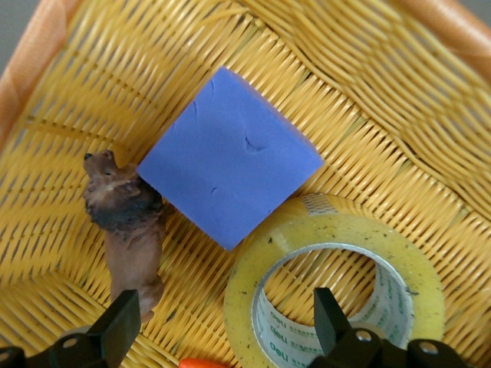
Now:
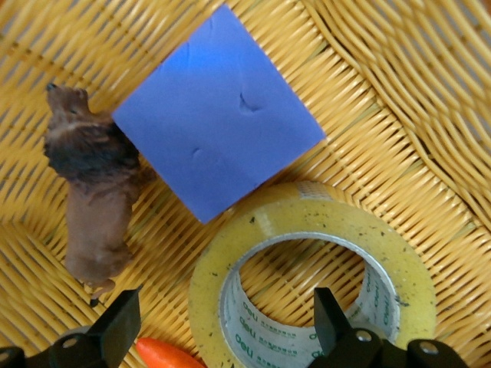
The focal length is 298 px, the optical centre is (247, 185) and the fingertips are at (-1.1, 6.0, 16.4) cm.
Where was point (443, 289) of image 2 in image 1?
[449, 272]
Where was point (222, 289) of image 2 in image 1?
[252, 304]
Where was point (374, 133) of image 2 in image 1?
[365, 142]
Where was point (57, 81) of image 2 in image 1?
[78, 143]
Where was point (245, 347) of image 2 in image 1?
[280, 353]
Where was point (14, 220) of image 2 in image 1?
[51, 269]
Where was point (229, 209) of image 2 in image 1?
[249, 235]
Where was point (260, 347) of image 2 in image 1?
[293, 351]
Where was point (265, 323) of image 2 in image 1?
[294, 328]
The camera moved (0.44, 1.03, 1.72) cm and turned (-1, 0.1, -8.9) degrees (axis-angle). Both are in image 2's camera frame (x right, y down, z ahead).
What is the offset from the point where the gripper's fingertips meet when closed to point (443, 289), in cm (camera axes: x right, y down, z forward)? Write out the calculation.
Match in image 1: (449, 272)
Lens distortion: small
With the camera's turn undone = (449, 272) rotated by (1, -0.1, 8.9) degrees = (432, 296)
Disparity in x = 432 - 443 = -11 px
Pixels from centre = 432 - 247 = 185 px
Depth = (focal length × move right - pixels from centre × move ahead) / disparity = (298 × 0.44 - 185 × 1.72) / (-11) = (131.12 - 318.2) / (-11) = -187.08 / (-11) = 17.0 cm
Right of the camera = (x - centre x) × depth / focal length = (443 - 247) × 17.0 / 298 = 11.2 cm
Down from the camera = (y - centre y) × depth / focal length = (289 - 185) × 17.0 / 298 = 5.9 cm
From the fingertips = (right, down, depth) - fingertips = (11.2, 5.9, 17.0) - (-1.1, 6.0, 16.4) = (12.3, -0.1, 0.6) cm
Between the fingers? no
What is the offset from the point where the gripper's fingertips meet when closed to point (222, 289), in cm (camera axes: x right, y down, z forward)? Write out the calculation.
Match in image 1: (252, 304)
Lens distortion: small
With the camera's turn undone = (252, 304) rotated by (1, -0.1, 8.9) degrees = (234, 297)
Disparity in x = 234 - 222 = 12 px
Pixels from centre = 234 - 247 = -13 px
Depth = (focal length × move right - pixels from centre × move ahead) / disparity = (298 × 0.44 - (-13) × 1.72) / 12 = (131.12 - (-22.36)) / 12 = 153.48 / 12 = 12.8 cm
Right of the camera = (x - centre x) × depth / focal length = (222 - 247) × 12.8 / 298 = -1.1 cm
Down from the camera = (y - centre y) × depth / focal length = (289 - 185) × 12.8 / 298 = 4.5 cm
From the fingertips = (right, down, depth) - fingertips = (-1.1, 4.5, 12.8) - (-1.1, 6.0, 16.4) = (0.0, -1.5, -3.6) cm
Between the fingers? no
